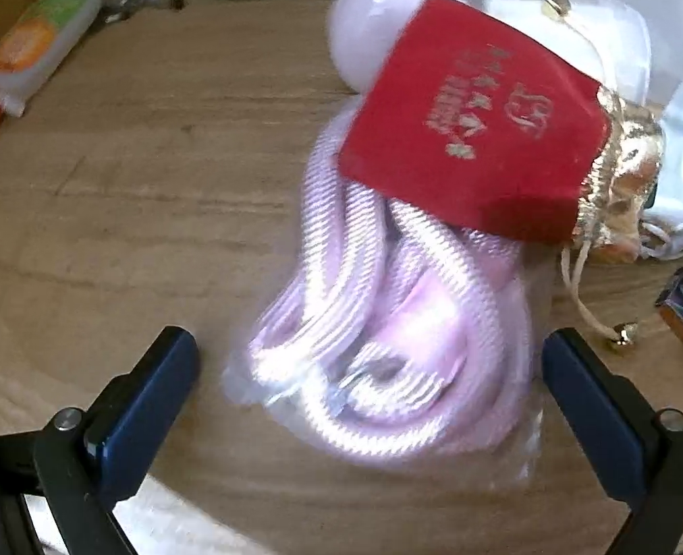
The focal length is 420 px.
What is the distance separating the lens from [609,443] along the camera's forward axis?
6.7cm

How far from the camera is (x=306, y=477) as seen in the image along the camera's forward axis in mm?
103

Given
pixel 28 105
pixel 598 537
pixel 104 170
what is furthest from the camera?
pixel 28 105

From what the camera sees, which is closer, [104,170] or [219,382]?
[219,382]

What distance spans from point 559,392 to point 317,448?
6.6cm

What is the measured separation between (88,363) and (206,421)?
0.04 meters

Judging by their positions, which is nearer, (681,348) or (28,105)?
(681,348)

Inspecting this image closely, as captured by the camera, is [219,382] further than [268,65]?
No

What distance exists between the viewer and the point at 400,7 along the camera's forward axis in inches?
4.84

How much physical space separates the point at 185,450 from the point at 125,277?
0.202 feet

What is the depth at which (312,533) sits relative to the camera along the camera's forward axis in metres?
0.10

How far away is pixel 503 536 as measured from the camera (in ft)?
0.30

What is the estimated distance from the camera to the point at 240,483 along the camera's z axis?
0.10m

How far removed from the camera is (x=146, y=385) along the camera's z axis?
0.09m

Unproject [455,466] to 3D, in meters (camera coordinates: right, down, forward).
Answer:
(0.030, 0.053, 0.103)

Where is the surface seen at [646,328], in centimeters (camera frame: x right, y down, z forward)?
(10.8, 2.3, 11.9)

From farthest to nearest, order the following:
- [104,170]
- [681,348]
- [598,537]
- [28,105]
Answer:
[28,105] > [104,170] > [681,348] > [598,537]

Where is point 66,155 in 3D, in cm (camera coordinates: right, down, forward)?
(-12.9, -5.1, 15.6)

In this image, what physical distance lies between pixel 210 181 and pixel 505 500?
14.6cm

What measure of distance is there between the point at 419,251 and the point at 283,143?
0.268 ft

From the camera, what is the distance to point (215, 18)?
0.21 m

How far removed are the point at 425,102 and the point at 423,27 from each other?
29 millimetres

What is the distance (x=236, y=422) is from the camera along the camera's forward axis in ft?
0.36
